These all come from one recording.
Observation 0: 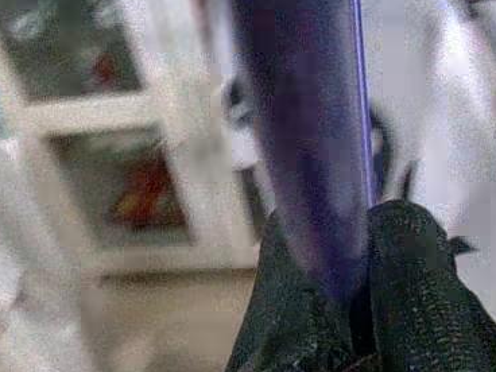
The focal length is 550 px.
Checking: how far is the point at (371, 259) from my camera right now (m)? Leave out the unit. 0.072
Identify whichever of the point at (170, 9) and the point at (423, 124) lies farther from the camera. point at (170, 9)
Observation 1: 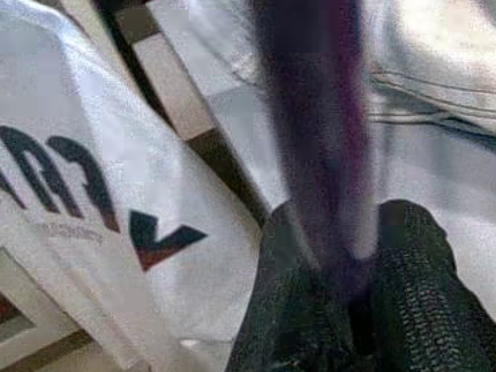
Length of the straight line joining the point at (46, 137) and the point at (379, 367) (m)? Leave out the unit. 0.442
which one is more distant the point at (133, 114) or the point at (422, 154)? point at (133, 114)
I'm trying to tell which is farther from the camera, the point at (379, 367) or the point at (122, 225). point at (122, 225)
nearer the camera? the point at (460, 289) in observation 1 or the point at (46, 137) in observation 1 point at (460, 289) in observation 1
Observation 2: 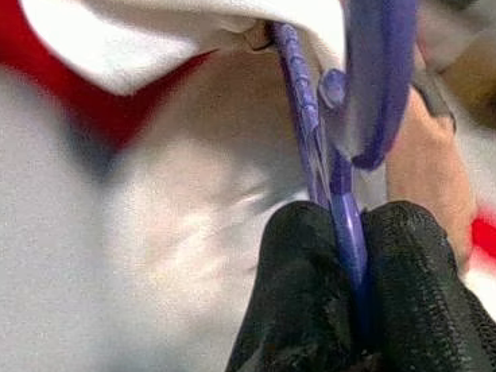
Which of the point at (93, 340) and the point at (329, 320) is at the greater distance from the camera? point at (93, 340)
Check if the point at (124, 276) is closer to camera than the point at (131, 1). no
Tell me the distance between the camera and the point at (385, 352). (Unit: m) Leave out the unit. 0.062
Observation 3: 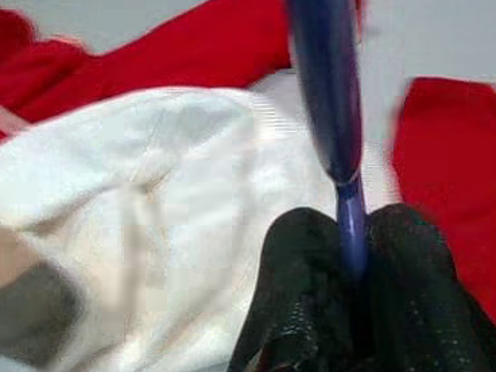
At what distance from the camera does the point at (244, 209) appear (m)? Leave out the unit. 0.263
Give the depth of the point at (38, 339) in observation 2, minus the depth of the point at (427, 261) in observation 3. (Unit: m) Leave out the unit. 0.113
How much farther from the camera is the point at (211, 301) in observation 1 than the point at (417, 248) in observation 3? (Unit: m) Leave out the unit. 0.428
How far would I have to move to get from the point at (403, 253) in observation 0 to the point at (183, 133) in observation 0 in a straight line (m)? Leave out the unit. 1.026
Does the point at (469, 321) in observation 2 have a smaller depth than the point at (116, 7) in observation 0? yes
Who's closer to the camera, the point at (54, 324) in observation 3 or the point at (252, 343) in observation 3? point at (252, 343) in observation 3
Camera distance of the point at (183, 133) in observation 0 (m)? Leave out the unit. 1.080
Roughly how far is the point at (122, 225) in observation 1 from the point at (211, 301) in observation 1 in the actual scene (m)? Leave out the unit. 0.105
